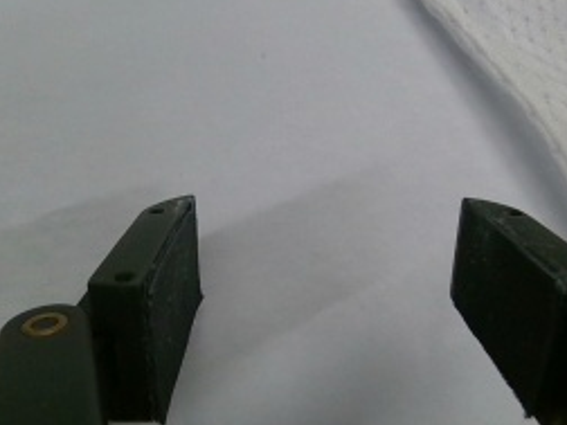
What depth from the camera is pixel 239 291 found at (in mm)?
124

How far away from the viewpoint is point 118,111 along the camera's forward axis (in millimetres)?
131

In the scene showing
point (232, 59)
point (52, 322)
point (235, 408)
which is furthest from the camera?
point (232, 59)

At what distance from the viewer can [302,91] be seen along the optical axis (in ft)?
0.475

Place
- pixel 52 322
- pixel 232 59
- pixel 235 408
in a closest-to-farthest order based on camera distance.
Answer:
pixel 52 322
pixel 235 408
pixel 232 59

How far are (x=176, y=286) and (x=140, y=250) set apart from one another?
0.41 inches

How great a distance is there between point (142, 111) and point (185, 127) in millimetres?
12

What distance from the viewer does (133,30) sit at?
0.458 ft

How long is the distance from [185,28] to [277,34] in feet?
0.090

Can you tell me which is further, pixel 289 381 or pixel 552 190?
pixel 552 190

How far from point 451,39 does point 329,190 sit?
7.3 centimetres

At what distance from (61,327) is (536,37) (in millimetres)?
184

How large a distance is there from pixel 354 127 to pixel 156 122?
0.057 m

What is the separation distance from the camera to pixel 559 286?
0.229 ft

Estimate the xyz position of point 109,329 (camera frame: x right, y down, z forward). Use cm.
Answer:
(-2.5, 1.7, 7.0)

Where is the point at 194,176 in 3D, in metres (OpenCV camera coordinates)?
(-0.024, -0.009, 0.130)

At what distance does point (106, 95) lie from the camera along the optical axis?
5.19 inches

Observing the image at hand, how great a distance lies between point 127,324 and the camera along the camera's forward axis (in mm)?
70

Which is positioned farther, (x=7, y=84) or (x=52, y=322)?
(x=7, y=84)

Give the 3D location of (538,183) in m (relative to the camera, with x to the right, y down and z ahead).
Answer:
(0.082, -0.009, 0.157)

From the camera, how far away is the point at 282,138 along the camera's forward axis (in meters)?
0.139

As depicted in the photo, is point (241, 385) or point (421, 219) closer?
point (241, 385)

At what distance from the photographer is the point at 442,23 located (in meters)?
0.167
